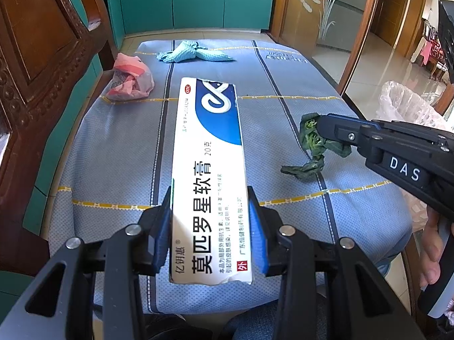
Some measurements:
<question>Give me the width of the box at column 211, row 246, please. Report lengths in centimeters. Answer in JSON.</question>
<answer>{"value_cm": 4.0}</answer>
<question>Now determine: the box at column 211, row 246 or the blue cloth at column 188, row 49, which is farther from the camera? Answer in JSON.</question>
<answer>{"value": "blue cloth"}</answer>
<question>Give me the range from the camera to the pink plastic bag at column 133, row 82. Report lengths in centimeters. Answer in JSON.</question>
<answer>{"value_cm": 24.9}</answer>
